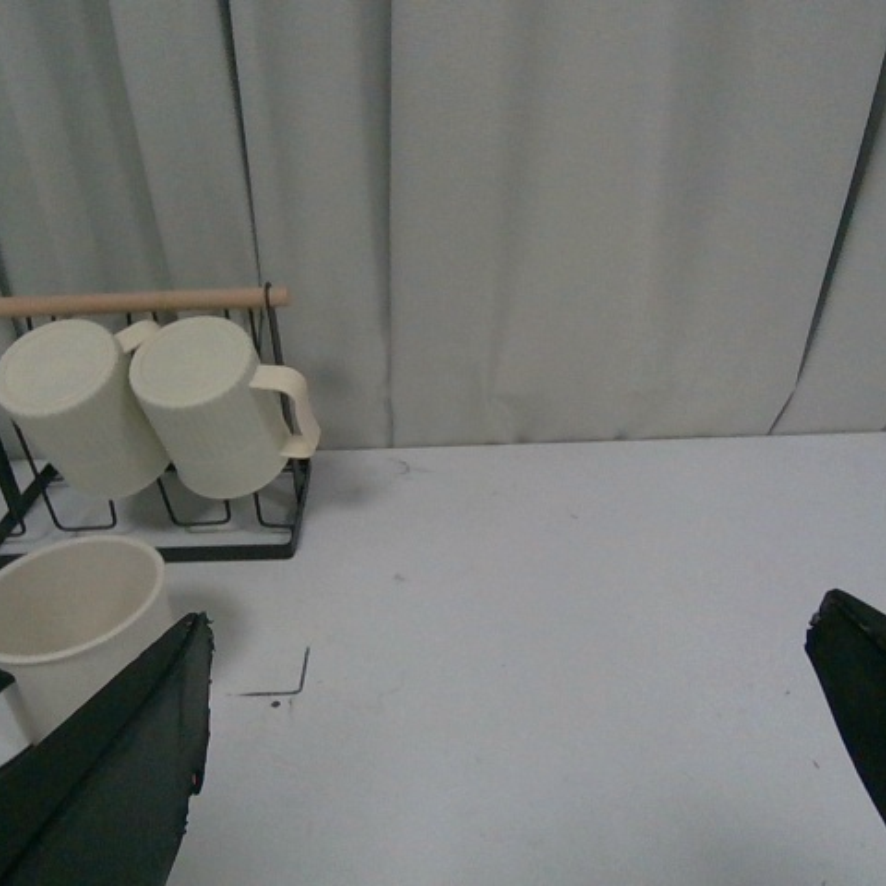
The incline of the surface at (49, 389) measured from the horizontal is 32 degrees.
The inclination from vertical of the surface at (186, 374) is 63 degrees.
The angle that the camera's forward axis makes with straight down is 60 degrees.
